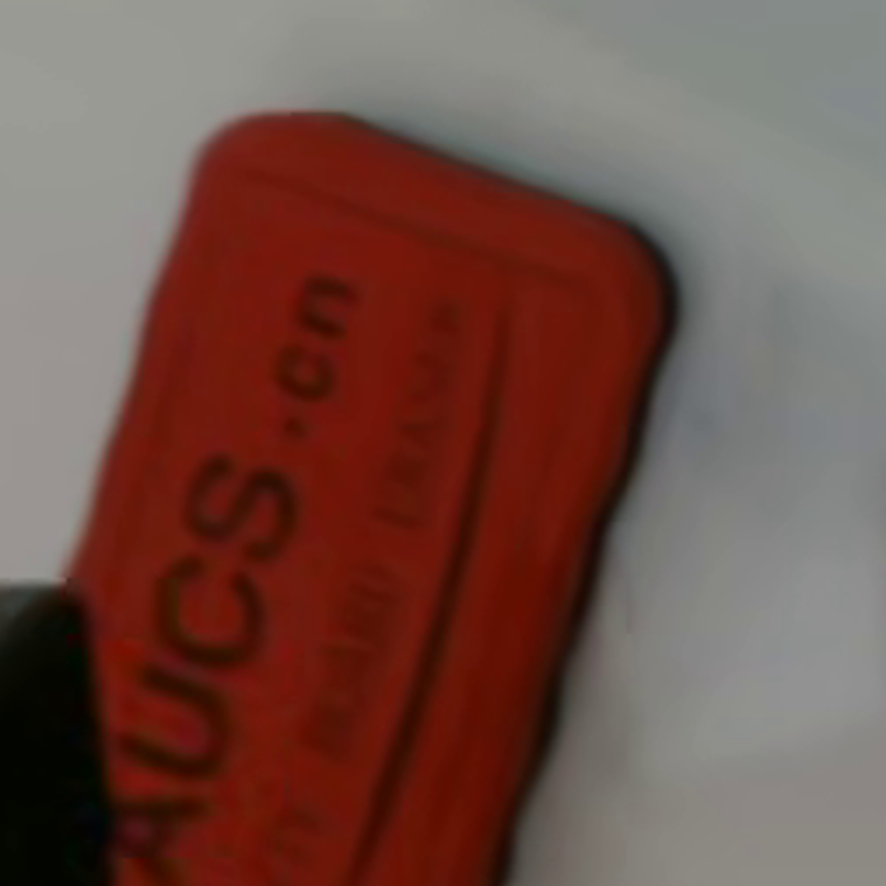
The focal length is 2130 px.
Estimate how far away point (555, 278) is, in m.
0.26
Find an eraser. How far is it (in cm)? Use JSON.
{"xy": [337, 569], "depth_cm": 25.4}
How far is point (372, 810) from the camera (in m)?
0.25
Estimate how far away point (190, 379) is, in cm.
26.0
